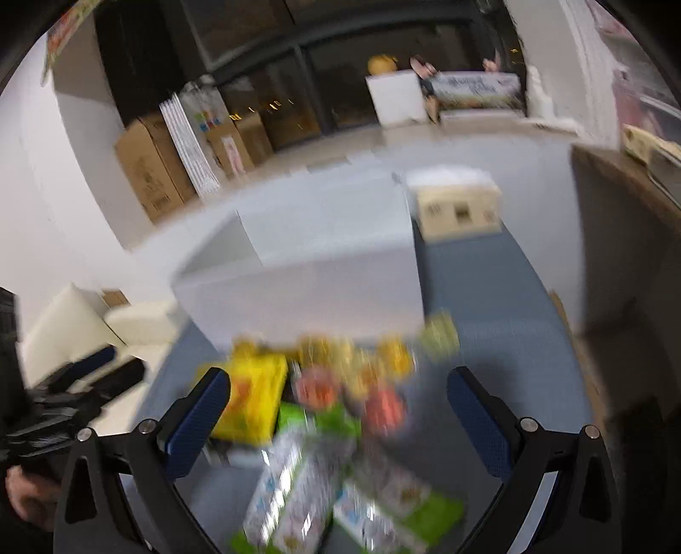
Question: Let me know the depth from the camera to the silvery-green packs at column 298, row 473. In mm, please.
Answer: 159 mm

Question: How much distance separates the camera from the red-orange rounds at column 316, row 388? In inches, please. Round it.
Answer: 9 in

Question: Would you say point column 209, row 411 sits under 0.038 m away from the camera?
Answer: no

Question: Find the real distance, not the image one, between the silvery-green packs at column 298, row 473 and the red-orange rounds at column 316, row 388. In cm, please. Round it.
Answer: 8 cm

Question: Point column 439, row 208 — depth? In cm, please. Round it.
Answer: 34 cm

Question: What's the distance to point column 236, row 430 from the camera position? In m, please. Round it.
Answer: 0.20 m

